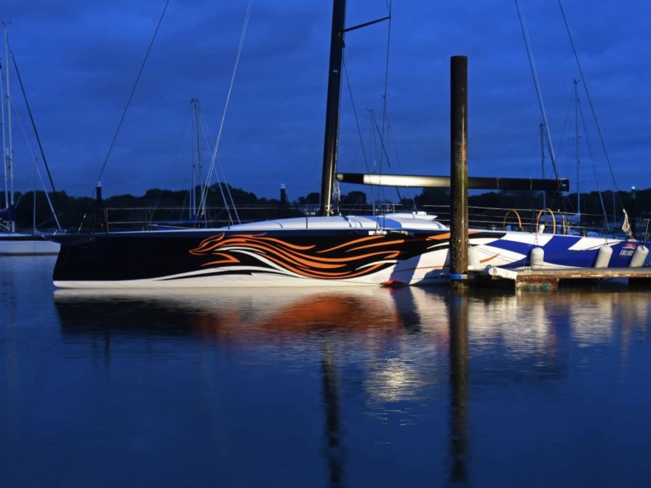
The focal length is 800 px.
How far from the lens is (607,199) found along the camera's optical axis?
244 feet

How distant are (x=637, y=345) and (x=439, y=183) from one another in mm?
9285

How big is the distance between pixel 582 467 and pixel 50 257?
3440 centimetres

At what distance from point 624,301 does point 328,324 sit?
6.28 m

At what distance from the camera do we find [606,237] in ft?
62.5

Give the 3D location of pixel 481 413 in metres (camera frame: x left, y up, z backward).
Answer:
(-1.18, -1.28, -6.04)

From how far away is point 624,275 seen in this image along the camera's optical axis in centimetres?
1671

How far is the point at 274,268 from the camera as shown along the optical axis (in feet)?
56.2

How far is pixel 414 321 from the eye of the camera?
1133cm

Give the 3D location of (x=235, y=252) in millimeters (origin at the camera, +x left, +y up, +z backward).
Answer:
(1921, -173, -16982)

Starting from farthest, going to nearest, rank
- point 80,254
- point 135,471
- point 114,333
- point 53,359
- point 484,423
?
point 80,254 → point 114,333 → point 53,359 → point 484,423 → point 135,471

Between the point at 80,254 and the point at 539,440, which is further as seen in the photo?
the point at 80,254

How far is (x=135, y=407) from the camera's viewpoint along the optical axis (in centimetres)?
624

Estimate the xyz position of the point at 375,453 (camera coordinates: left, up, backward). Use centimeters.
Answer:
(-32, -133, -505)

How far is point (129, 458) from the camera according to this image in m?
5.00

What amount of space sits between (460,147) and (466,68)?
1632mm

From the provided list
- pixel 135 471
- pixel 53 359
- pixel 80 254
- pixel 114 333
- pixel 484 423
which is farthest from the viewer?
pixel 80 254

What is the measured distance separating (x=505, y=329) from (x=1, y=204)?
39622 millimetres

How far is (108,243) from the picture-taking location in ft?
54.9

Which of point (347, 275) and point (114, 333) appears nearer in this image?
point (114, 333)

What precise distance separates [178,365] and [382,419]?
2.87m

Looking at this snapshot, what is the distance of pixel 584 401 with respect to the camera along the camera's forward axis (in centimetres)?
644

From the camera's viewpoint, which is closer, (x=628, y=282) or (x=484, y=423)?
(x=484, y=423)
